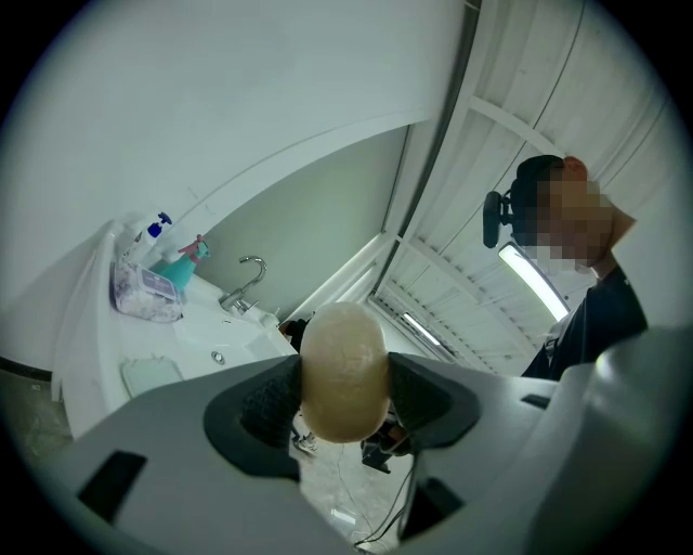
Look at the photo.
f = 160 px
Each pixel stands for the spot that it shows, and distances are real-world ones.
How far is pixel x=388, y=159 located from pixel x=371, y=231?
36.8 in
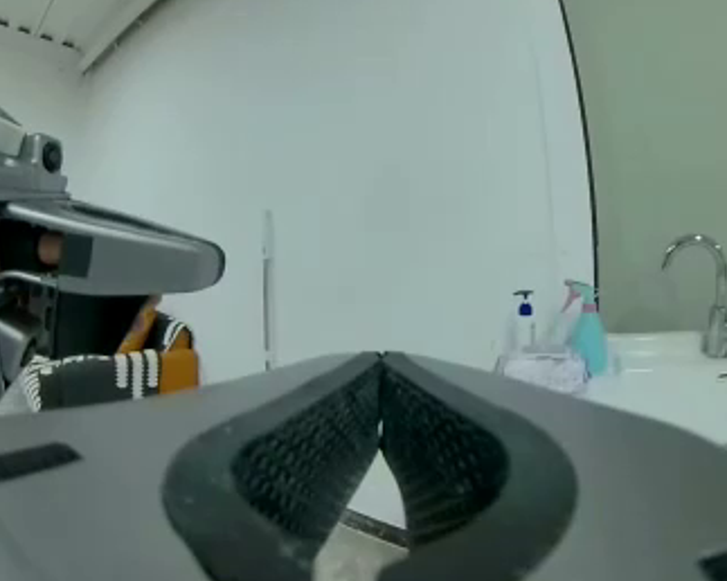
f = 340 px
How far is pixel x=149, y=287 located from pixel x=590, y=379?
28.5 in
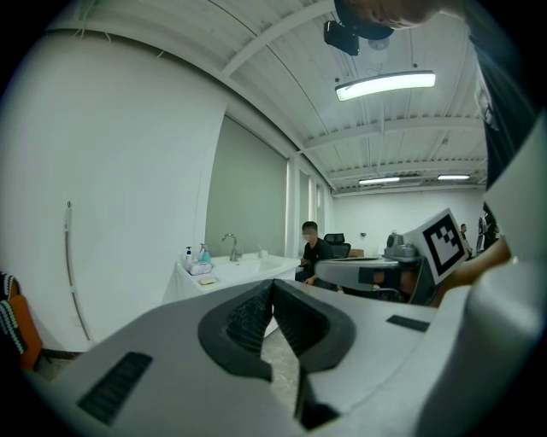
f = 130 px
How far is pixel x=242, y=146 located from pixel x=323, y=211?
112.5 in
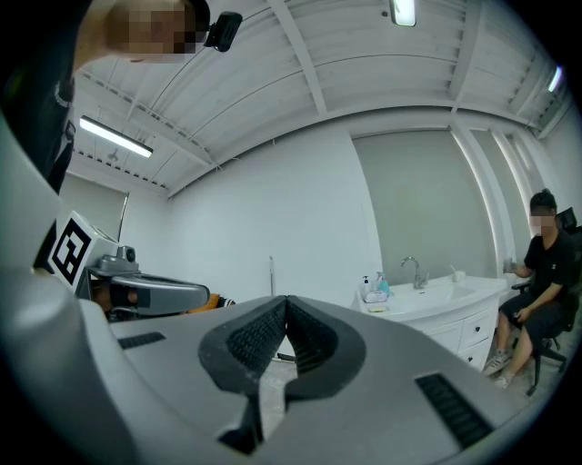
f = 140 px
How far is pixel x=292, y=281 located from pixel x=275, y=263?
10.0 in
